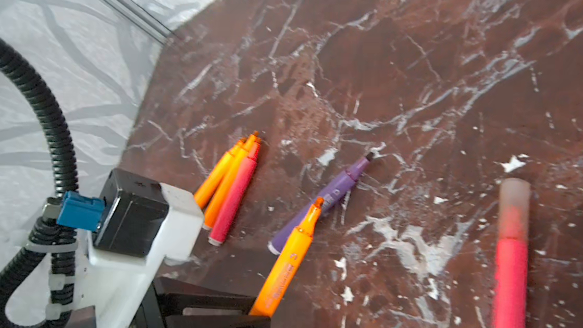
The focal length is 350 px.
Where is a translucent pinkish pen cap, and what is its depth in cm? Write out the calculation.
Pixel: (516, 190)
Edge pixels: (512, 238), (515, 178)
Size in pixels = √((515 − 512)² + (238 − 178)²) = 60 px
True size ≈ 3.4 cm
Depth = focal length × true size ÷ size in pixels = 350 × 3.4 ÷ 60 = 19.8 cm
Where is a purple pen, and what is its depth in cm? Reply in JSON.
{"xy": [346, 179], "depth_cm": 29.7}
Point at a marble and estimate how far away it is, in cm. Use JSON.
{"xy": [568, 25], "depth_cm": 23.5}
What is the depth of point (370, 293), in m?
0.26
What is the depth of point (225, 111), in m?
0.50
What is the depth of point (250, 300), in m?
0.26
